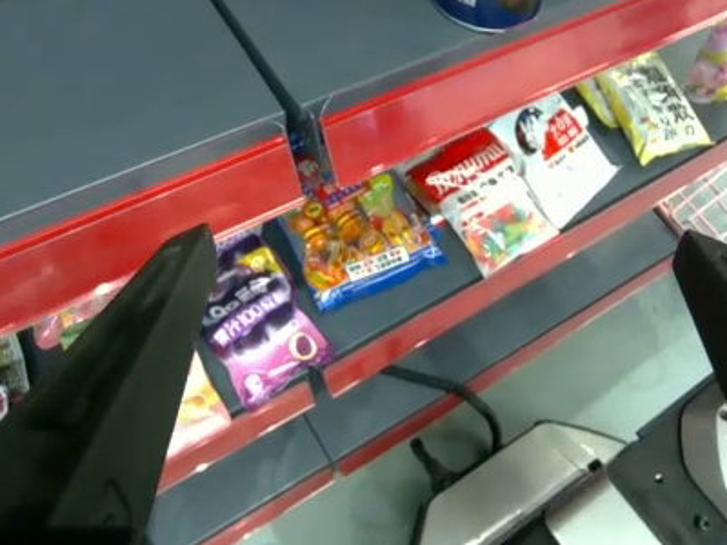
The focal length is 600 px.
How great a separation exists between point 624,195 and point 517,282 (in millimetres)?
207

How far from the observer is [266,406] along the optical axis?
0.648 meters

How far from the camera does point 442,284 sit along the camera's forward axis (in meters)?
0.718

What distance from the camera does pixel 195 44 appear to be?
1.022 feet

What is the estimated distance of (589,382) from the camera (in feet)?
4.158

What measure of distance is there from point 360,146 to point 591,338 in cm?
114.3

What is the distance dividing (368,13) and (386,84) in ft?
0.171

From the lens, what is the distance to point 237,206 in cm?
29.3

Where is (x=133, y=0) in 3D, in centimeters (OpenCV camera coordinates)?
(-12.2, -14.5, 32.5)

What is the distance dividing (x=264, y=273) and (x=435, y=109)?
41.4cm

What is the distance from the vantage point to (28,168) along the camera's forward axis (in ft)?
0.887

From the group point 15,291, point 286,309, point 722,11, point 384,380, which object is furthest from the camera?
point 384,380

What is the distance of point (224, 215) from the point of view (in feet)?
0.958

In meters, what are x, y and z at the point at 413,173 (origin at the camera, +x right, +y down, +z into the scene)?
(0.065, -0.125, 0.756)

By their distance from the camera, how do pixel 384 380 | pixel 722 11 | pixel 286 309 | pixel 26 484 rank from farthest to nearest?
pixel 384 380, pixel 286 309, pixel 722 11, pixel 26 484

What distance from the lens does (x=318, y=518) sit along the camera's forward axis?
1074 mm

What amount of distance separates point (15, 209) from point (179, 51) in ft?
0.366

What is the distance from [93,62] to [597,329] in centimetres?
123.3

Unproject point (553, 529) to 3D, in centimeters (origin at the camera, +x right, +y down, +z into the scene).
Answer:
(10.5, 14.2, 32.1)

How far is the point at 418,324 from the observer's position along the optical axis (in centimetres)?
70.9

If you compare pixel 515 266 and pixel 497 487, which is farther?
pixel 497 487

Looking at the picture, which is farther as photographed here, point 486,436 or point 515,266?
point 486,436

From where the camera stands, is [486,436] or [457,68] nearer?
[457,68]
